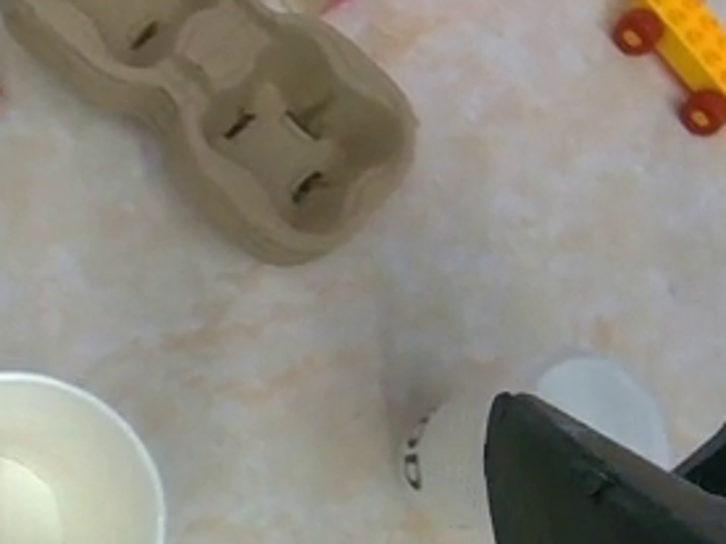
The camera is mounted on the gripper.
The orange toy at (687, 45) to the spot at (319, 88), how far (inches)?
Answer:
Straight line: 10.7 inches.
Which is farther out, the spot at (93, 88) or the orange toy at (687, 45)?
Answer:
the orange toy at (687, 45)
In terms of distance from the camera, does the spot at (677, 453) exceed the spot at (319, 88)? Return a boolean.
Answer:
true
